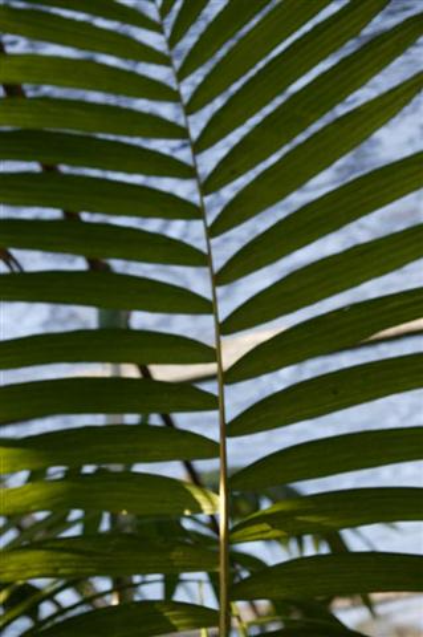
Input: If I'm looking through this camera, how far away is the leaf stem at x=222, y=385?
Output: 1.24 m
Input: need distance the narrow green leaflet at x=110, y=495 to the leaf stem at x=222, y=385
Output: 0.11 m
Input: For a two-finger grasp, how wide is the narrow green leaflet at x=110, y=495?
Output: 0.03 m
